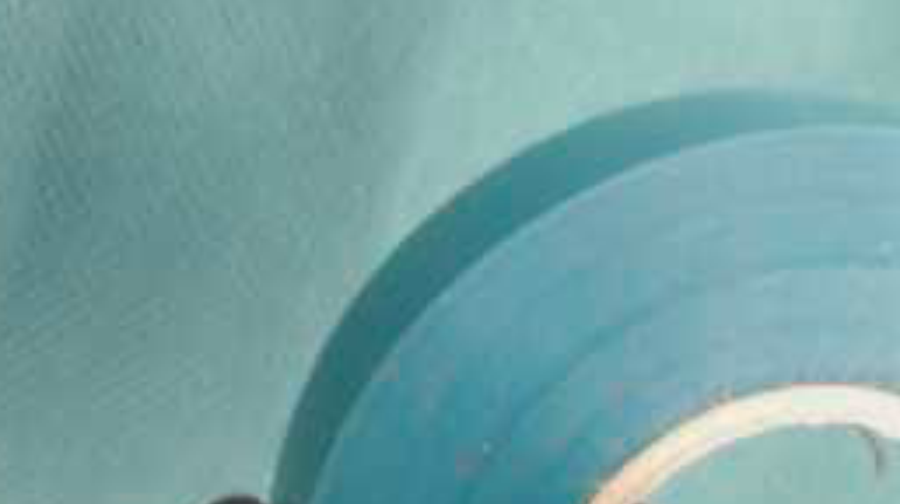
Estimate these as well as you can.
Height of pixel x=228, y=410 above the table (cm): 0
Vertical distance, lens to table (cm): 22
